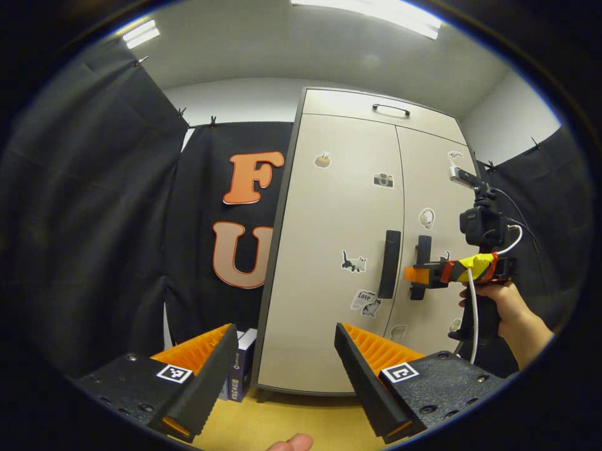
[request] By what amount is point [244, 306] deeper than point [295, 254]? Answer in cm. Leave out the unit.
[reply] 42.4
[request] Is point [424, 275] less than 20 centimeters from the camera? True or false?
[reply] false
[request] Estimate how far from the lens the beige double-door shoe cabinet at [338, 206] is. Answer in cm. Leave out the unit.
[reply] 39.6
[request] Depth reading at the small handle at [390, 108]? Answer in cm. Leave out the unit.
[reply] 46.3
